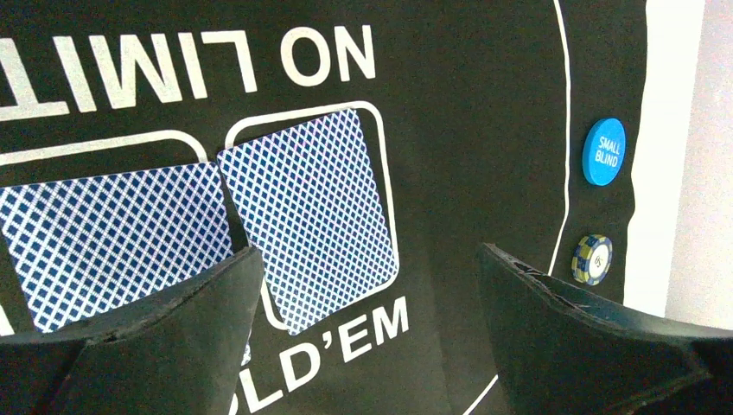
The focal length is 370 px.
Q: does the tool need to go right to center on the blue Small Blind disc at (x=603, y=151)
A: Yep
Q: Determine if the end effector, advanced 20 cm along its pointing direction, would still be short of the blue Small Blind disc at (x=603, y=151).
A: Nope
